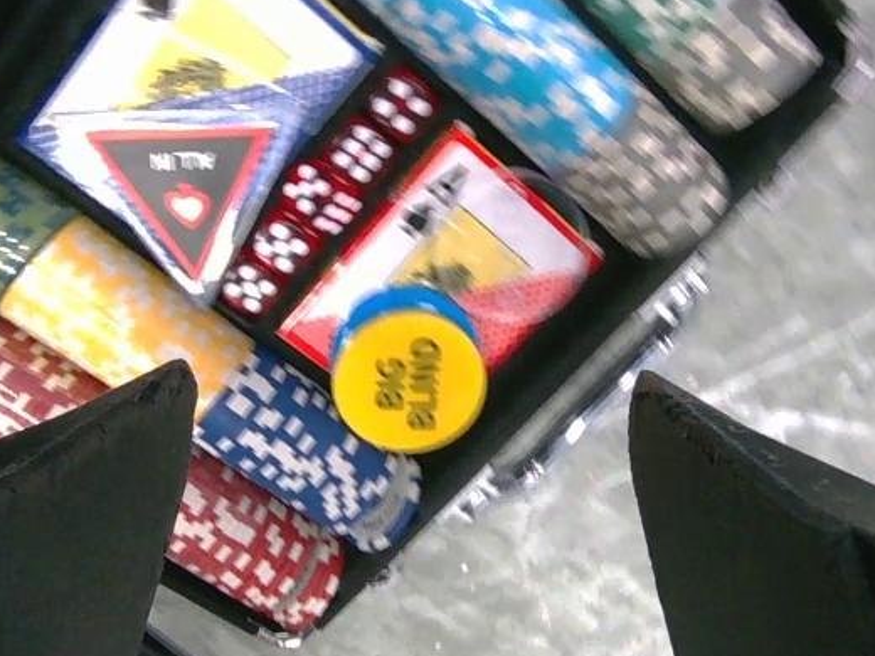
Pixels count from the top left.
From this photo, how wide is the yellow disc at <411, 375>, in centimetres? 5.0 centimetres
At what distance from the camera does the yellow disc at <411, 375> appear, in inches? 9.4 inches
